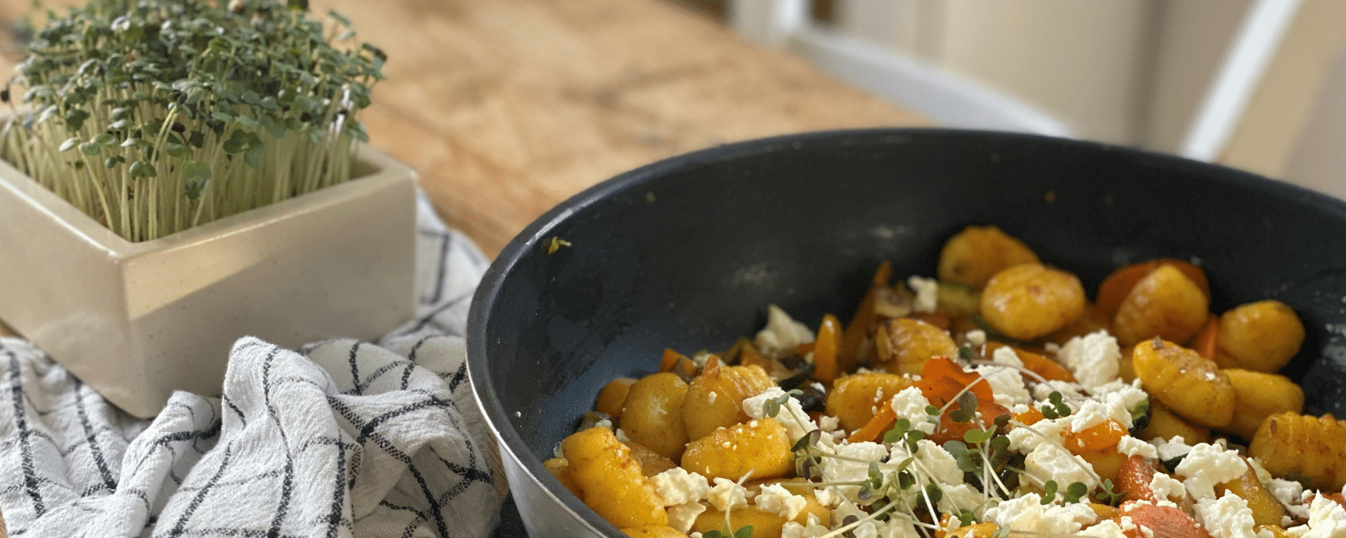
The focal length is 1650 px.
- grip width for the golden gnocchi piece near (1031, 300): 0.022 meters
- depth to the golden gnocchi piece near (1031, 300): 0.472 meters
